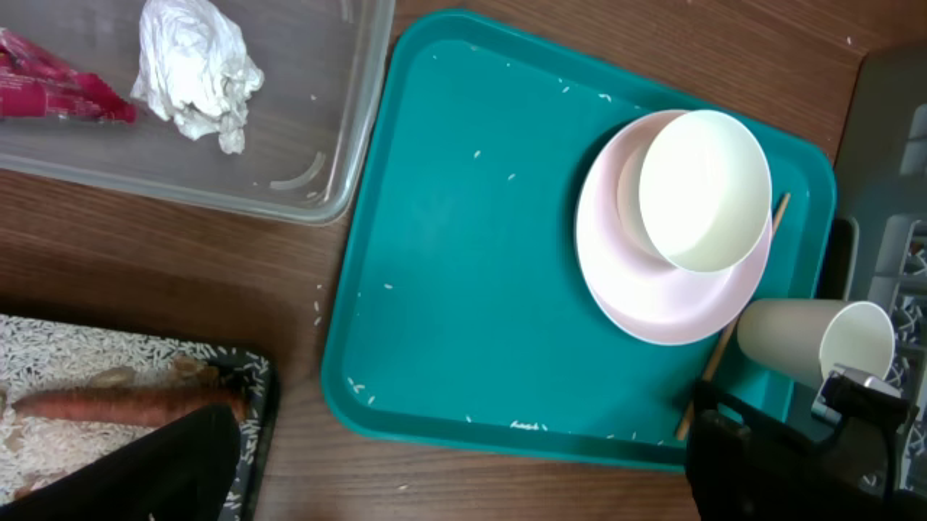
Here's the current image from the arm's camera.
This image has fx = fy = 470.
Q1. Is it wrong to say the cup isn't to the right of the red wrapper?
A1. yes

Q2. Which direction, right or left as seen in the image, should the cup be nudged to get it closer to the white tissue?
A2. left

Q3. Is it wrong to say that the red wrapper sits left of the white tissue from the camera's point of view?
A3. no

